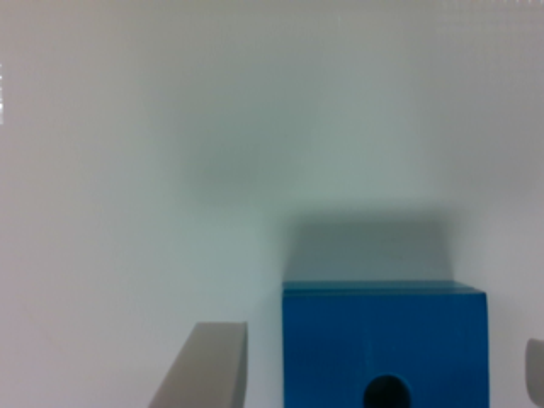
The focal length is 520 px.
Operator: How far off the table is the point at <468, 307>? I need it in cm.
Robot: Roughly 2.8 centimetres.
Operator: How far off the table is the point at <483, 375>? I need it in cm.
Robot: Roughly 2.9 centimetres.
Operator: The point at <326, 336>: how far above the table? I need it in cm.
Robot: Roughly 2.9 centimetres.
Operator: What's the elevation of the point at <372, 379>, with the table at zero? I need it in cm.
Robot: Roughly 2.9 centimetres.
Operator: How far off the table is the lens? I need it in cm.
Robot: Roughly 20.0 centimetres.
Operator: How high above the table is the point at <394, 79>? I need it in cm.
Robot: Roughly 0.0 centimetres.
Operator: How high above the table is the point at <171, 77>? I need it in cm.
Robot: Roughly 0.0 centimetres.
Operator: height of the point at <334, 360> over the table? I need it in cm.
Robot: Roughly 2.9 centimetres.
